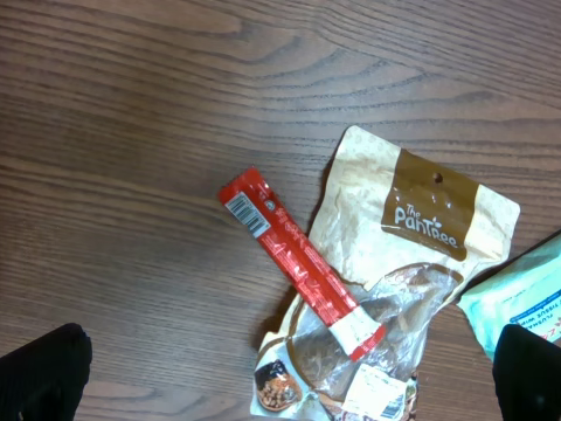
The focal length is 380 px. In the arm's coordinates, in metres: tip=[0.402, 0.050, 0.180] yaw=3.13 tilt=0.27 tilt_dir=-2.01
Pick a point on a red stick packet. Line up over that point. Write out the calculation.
Red stick packet: at (247, 197)
Spot straight below the gripper: (257, 207)
Error right in the image ≈ -0.007 m
Error up in the image ≈ 0.007 m
Image right, in the arm's axes = (cos(yaw), sin(yaw)) = (cos(3.13), sin(3.13)) = (-1.000, 0.012)
Image up, in the arm's axes = (-sin(yaw), cos(yaw)) = (-0.012, -1.000)
Move = error right × image right + error up × image up = -0.007 × (-1.000, 0.012) + 0.007 × (-0.012, -1.000) = (0.007, -0.007) m
New position = tip + move = (0.402, 0.050) + (0.007, -0.007) = (0.409, 0.043) m
Distance to move = √(0.007² + (-0.007)²) = 0.010 m
Lined up before moving (within 0.02 m)? 0.010 < 0.02, so yes
